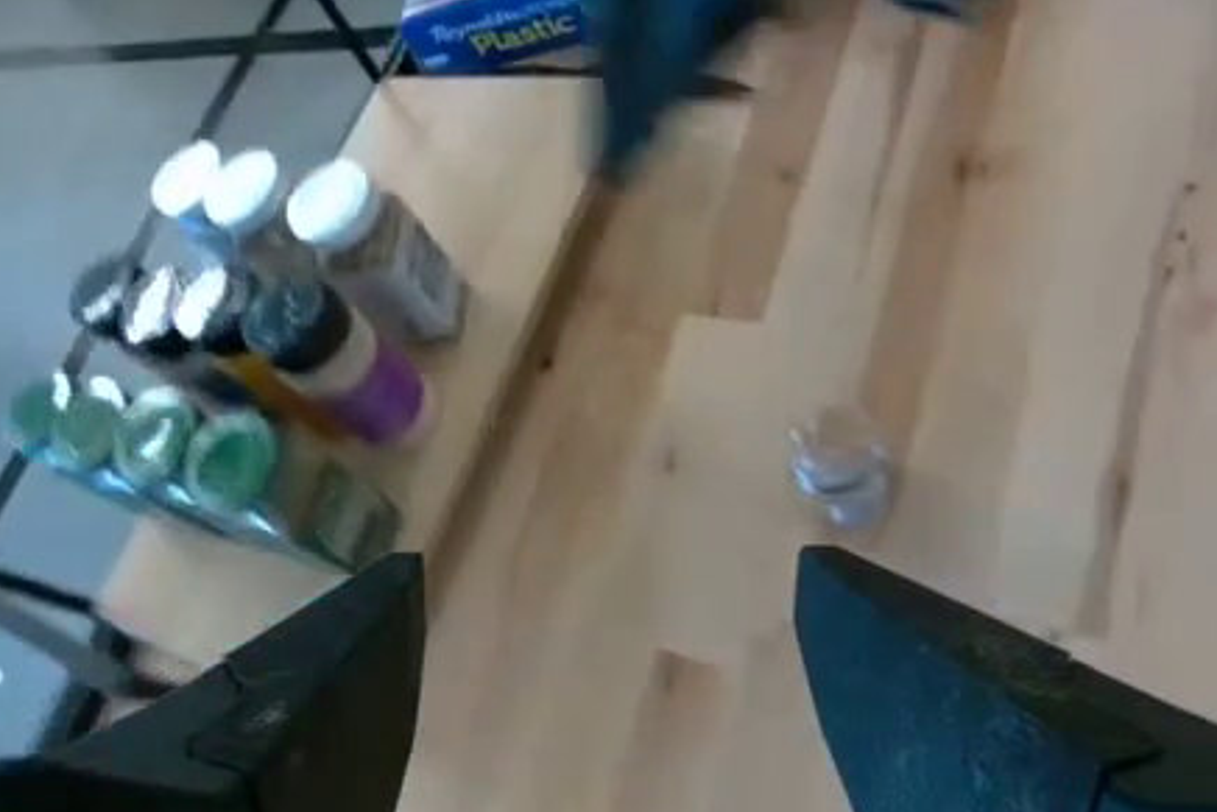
What's the actual width across the white lid seen at (336, 202), in cm? 4.3
What's the distance to the white lid seen at (336, 202) from the camera position, in cm? 42.3
